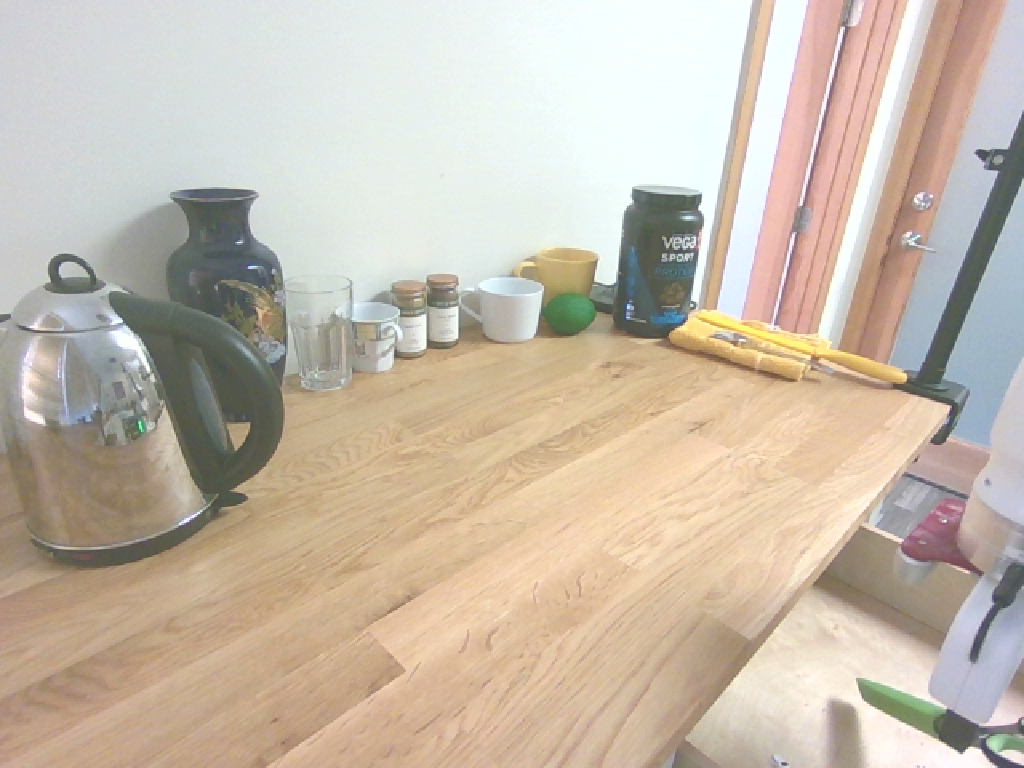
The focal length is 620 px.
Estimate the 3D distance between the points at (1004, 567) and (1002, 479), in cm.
6.0
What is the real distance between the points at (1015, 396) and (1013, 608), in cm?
14.0
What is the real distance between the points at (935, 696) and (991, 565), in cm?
9.7
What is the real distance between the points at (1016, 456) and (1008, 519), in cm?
4.4
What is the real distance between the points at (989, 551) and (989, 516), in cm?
2.5
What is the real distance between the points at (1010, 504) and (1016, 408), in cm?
6.5
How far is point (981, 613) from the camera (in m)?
0.40
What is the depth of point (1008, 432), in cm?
40.8
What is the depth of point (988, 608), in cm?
39.1
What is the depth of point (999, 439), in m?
0.42
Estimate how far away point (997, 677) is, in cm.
38.8
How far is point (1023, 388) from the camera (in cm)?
40.0
